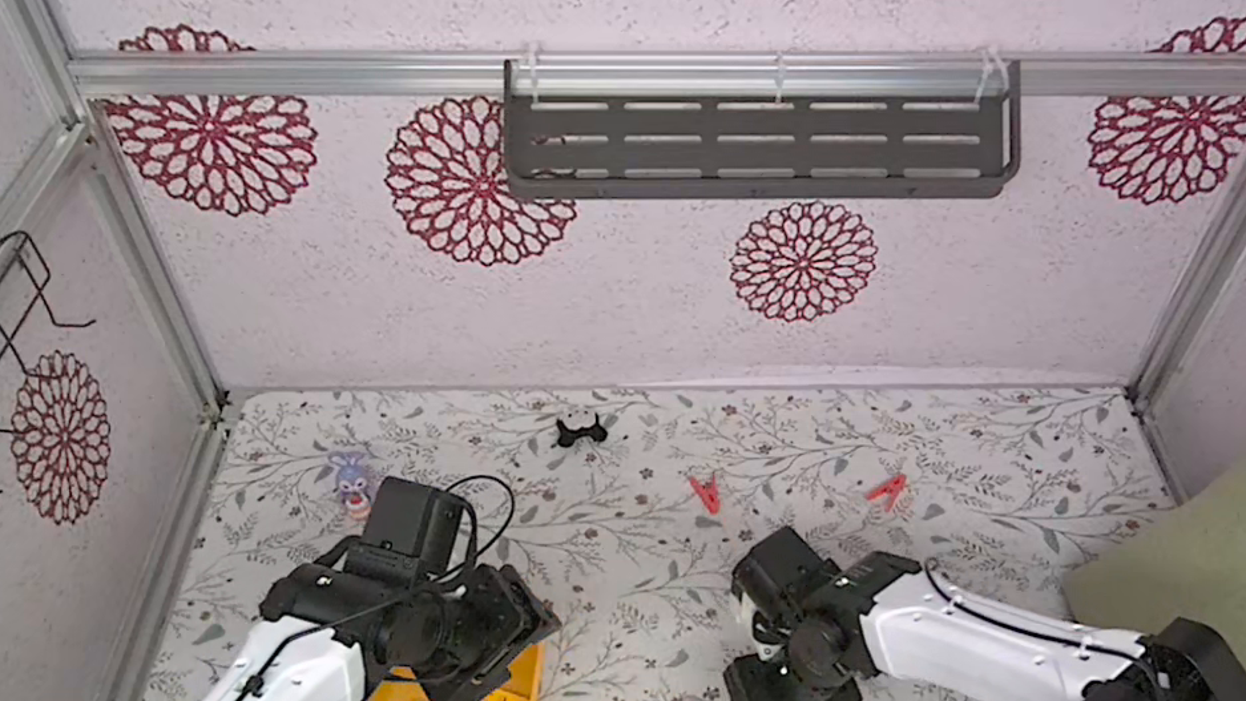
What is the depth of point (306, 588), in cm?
60.0
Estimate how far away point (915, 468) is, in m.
1.165
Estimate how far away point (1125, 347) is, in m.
1.253
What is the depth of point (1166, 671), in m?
0.536
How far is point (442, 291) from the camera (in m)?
1.175
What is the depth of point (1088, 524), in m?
1.115
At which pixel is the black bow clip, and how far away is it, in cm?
(597, 431), 119.0 cm
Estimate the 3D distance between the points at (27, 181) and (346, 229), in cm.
30.7
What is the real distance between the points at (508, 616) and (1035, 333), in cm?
82.2
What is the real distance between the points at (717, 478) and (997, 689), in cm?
59.6
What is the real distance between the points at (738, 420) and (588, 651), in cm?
36.8
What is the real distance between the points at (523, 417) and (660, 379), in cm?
18.5
